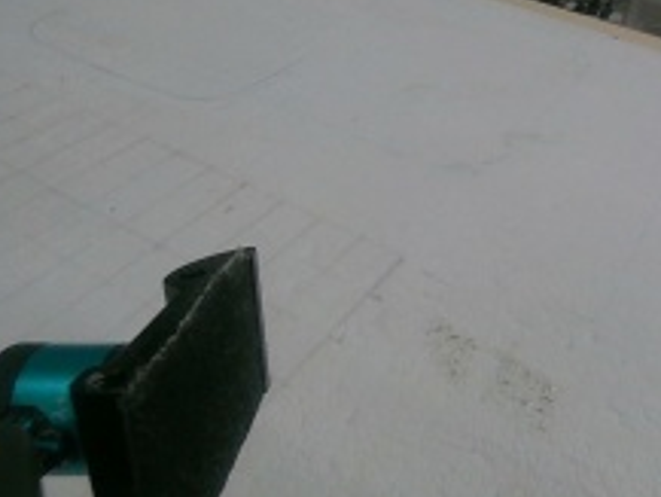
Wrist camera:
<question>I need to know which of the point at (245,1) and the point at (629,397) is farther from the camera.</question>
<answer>the point at (245,1)</answer>
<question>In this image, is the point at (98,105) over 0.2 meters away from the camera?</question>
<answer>yep</answer>
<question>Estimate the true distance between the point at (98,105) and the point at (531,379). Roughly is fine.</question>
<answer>0.24 meters</answer>
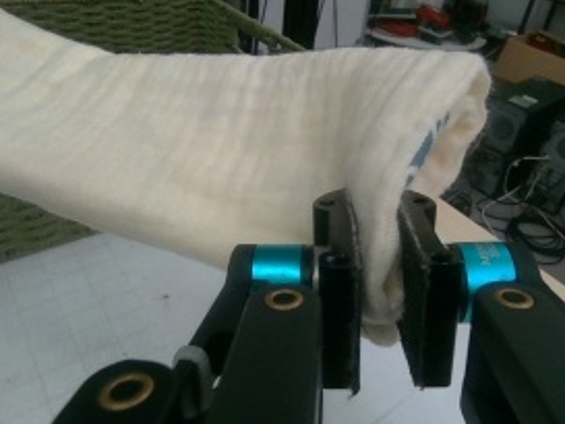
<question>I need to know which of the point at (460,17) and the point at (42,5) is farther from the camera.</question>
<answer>the point at (460,17)</answer>
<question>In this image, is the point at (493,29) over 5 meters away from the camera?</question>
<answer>nope</answer>
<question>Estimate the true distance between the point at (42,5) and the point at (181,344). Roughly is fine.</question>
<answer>0.41 meters</answer>
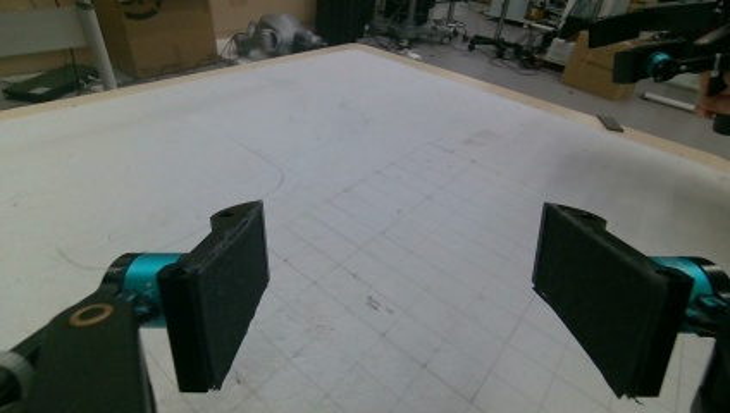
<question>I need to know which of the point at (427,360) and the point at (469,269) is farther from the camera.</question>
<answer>the point at (469,269)</answer>
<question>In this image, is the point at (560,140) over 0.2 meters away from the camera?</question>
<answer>yep</answer>
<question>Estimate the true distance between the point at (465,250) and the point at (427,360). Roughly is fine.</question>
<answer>0.08 meters</answer>
